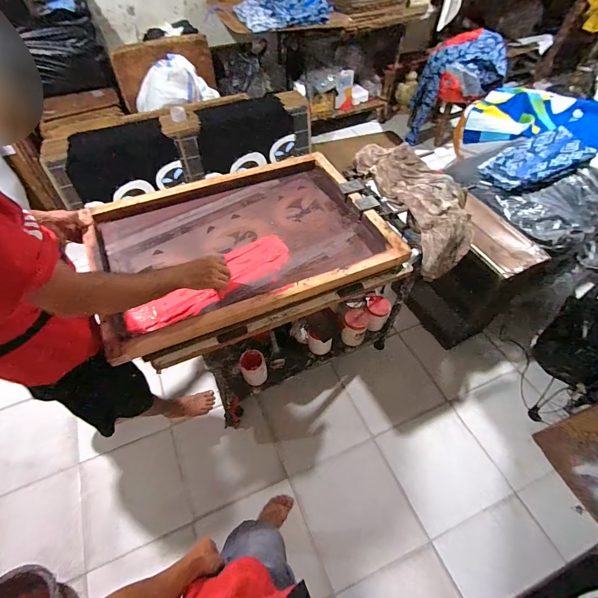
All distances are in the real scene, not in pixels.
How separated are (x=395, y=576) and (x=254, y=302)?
45.13 inches

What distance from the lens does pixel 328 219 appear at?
112.9 cm

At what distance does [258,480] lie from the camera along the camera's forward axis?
53.91 inches

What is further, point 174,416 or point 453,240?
point 174,416

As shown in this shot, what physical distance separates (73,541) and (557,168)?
252.7 centimetres

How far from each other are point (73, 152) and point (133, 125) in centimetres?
37.9

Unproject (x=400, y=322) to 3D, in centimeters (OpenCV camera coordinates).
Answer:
(54.3, 13.0, 181.9)

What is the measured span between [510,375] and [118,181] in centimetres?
237.3

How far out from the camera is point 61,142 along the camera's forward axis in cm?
184.4

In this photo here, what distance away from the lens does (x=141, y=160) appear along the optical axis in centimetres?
203.4

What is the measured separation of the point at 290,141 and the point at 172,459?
6.229 ft

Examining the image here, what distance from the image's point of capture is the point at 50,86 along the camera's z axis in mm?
1961

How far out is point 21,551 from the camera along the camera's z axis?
3.862 ft

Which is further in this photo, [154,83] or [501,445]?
[154,83]

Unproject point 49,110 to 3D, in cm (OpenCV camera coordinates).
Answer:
(-148.4, -111.4, 193.6)

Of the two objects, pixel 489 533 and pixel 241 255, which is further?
pixel 489 533

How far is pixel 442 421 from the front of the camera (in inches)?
57.63

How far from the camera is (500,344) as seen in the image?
1724mm

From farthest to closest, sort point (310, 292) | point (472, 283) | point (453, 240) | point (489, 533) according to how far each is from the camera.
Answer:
point (472, 283) > point (489, 533) > point (453, 240) > point (310, 292)

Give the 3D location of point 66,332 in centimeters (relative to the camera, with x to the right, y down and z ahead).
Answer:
(-55.7, 8.1, 76.0)

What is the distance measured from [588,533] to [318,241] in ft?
4.906

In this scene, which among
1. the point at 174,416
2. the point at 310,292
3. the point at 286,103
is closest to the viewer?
the point at 310,292

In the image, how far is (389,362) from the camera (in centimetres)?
175.7
